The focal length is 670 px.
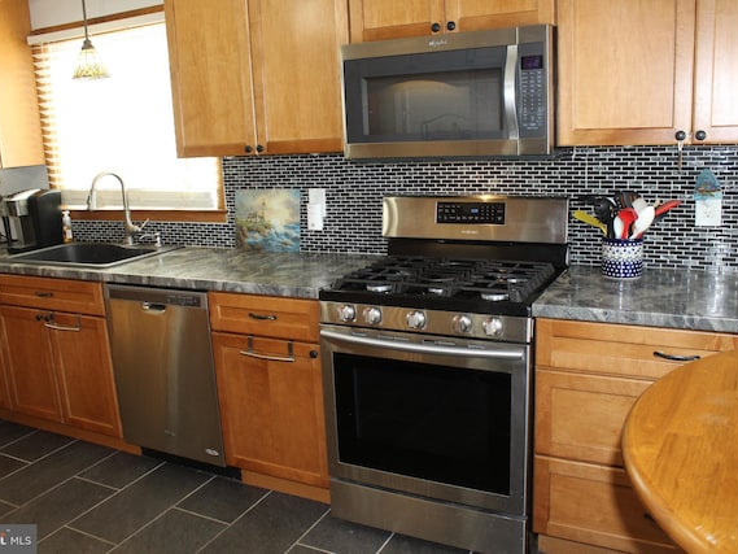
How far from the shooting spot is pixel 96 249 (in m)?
3.69

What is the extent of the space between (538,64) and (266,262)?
141 cm

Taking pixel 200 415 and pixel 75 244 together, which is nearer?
pixel 200 415

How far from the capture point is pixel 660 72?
2.13 metres

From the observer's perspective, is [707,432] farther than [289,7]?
No

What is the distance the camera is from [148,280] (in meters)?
2.76

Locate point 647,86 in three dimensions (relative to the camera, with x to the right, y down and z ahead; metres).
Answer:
(0.89, -0.61, 2.15)

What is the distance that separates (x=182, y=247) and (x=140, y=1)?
125 centimetres

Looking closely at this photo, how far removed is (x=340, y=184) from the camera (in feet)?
9.96

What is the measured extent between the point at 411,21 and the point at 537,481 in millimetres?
1642

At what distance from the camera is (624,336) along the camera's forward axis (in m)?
1.97

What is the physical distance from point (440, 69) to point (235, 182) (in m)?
1.35

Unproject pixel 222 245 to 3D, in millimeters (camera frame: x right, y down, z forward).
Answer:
(-748, -159, 3434)

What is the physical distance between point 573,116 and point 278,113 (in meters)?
1.18

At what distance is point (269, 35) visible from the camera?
2.71m

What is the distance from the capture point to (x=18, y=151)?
3.74 m

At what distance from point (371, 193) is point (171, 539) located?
5.23ft

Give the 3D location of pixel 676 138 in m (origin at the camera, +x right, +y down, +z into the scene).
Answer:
(0.98, -0.44, 2.15)

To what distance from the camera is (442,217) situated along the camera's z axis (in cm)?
278

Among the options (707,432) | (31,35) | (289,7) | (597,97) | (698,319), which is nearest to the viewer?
(707,432)

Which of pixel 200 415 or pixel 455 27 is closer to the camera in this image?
pixel 455 27

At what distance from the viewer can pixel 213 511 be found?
2.62m

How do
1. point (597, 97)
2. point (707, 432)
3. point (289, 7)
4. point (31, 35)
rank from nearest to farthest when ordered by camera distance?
point (707, 432)
point (597, 97)
point (289, 7)
point (31, 35)
